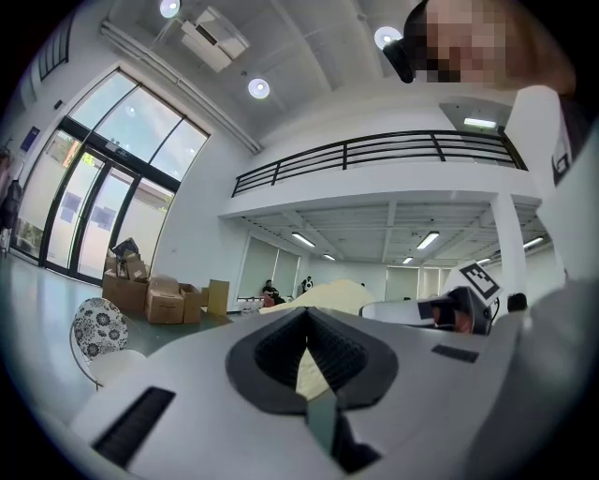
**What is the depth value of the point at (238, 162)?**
It's roughly 3.81 metres from the lens.

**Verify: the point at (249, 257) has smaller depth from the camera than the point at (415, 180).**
No.

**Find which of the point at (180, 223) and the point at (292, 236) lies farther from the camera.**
The point at (292, 236), it's more distant.

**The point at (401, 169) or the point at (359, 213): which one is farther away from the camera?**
The farther one is the point at (359, 213).

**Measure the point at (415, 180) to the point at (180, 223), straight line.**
It's about 4.27 metres.

